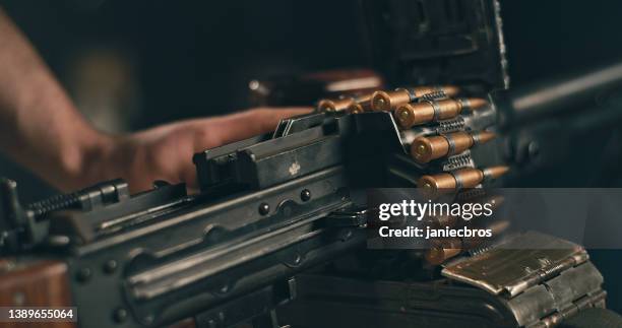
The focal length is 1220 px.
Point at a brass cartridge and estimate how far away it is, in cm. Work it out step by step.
Location: (434, 111)
Opposite edges: (395, 118), (487, 102)
Size in pixels = √((487 - 395)² + (118 - 102)²) = 93 px
Actual size ≈ 6.6 cm
Depth = focal length × actual size / size in pixels = 1220 × 6.6 / 93 = 86.6 cm
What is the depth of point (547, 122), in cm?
102.6
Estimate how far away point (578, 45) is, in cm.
126.6
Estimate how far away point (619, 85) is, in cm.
108.5
